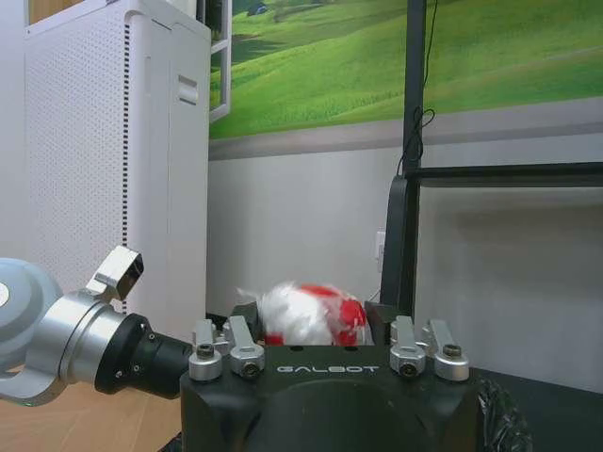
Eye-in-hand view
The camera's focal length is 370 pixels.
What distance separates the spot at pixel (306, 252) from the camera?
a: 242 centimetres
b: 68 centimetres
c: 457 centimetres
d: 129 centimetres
d
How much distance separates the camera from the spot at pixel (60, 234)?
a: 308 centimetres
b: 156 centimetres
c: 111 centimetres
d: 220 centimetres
c
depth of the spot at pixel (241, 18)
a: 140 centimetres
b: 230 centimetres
a
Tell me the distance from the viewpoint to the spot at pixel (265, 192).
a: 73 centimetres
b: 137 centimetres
b
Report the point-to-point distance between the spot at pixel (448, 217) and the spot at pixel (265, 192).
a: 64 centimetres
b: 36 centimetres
a
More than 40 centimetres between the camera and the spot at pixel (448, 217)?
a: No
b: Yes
b
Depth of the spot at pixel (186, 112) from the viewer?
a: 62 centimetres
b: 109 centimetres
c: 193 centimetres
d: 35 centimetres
b
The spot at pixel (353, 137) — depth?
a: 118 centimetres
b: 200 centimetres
a
